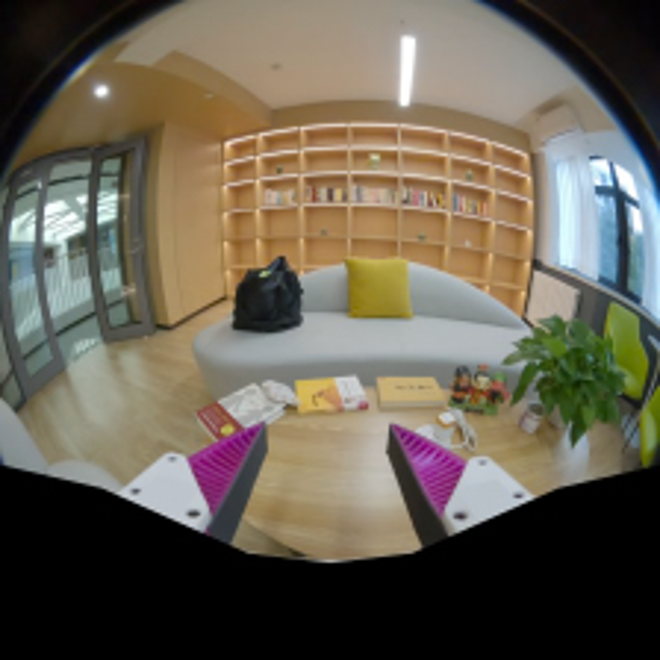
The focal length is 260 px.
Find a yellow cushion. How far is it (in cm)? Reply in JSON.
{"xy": [378, 287], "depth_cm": 151.1}
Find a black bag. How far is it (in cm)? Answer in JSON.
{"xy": [269, 296], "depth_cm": 122.3}
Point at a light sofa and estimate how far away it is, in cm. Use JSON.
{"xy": [355, 331], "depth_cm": 134.5}
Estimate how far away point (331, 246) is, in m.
2.94
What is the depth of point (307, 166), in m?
2.58
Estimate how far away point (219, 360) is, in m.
1.09
